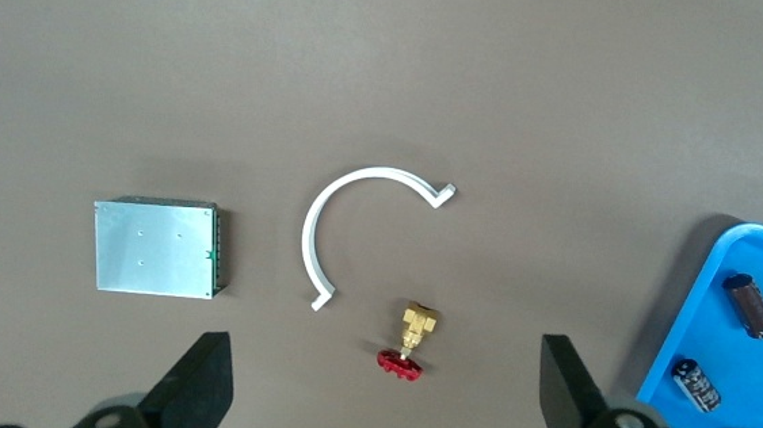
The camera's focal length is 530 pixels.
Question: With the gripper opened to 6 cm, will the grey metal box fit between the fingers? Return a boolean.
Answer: false

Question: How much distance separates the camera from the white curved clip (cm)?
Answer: about 54.4 cm

